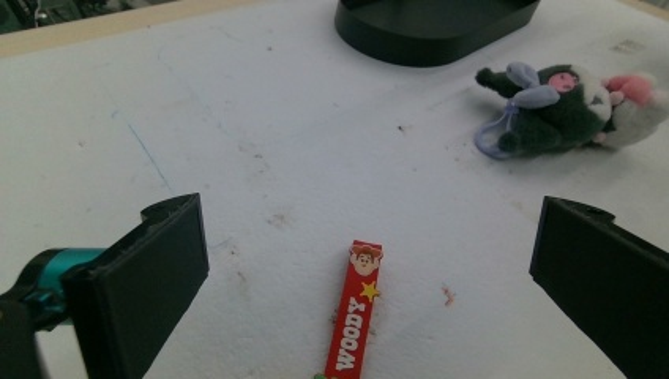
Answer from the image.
Farther one, the strap located at <357, 311> or the spot at <22, 40>? Tell me briefly. Answer: It would be the spot at <22, 40>.
Farther one, the spot at <417, 193> or the spot at <622, 24>? Tell me briefly. Answer: It would be the spot at <622, 24>.
Farther one, the spot at <141, 318> or the spot at <646, 120>? Tell me briefly. Answer: It would be the spot at <646, 120>.
